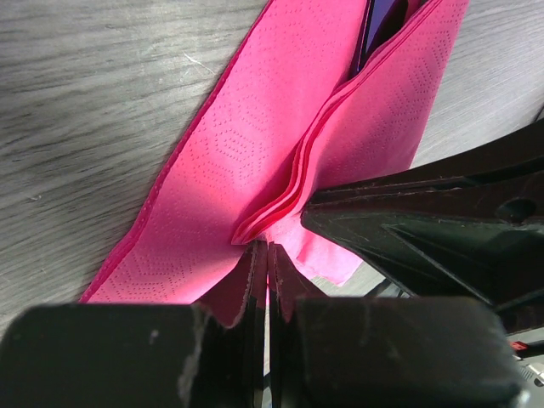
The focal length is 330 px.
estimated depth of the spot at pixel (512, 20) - 19.2 cm
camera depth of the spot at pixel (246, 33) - 8.6 cm
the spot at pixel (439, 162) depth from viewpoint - 12.7 cm
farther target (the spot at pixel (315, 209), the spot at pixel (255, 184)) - The spot at pixel (315, 209)
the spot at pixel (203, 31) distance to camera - 7.9 cm
